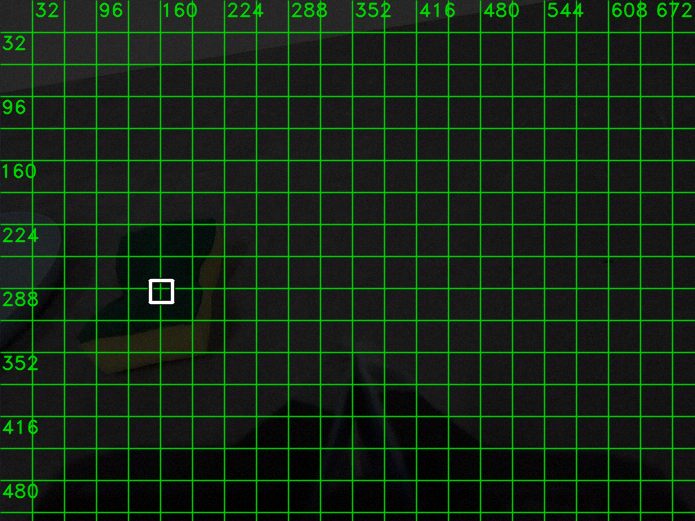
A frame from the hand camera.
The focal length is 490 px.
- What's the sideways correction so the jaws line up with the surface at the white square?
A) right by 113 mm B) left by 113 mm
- B) left by 113 mm
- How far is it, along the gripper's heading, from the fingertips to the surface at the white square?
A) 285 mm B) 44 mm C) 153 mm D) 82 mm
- C) 153 mm
